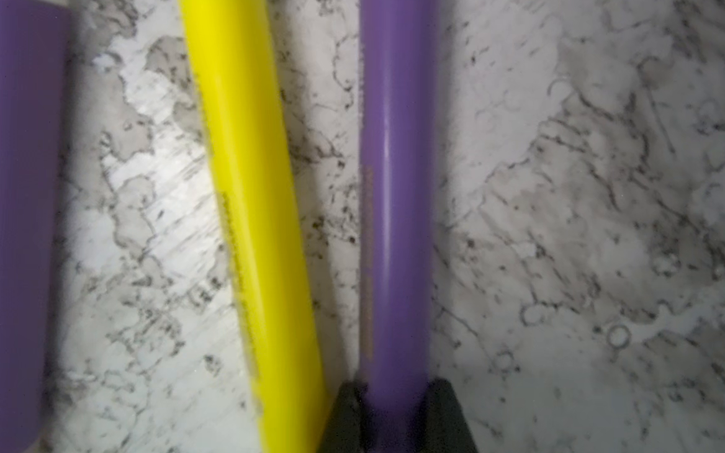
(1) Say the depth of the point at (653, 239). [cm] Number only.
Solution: 8.6
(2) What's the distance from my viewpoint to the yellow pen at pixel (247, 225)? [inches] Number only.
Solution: 3.2
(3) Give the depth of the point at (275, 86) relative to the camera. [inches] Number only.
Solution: 3.2
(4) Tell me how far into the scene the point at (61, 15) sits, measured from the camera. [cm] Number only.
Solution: 8.4
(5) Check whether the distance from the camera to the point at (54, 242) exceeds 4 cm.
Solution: yep
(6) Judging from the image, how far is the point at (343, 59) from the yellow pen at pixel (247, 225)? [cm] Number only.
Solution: 3.7
